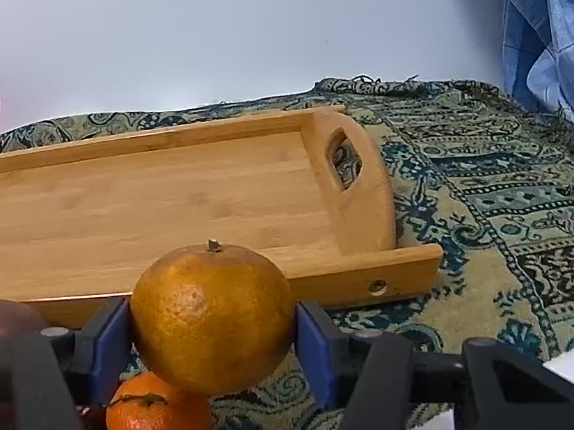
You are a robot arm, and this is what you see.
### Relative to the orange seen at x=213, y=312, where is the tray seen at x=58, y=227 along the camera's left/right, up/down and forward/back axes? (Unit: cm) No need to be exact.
left by 11cm; up by 0cm; forward by 22cm

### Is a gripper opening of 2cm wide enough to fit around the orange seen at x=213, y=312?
nope

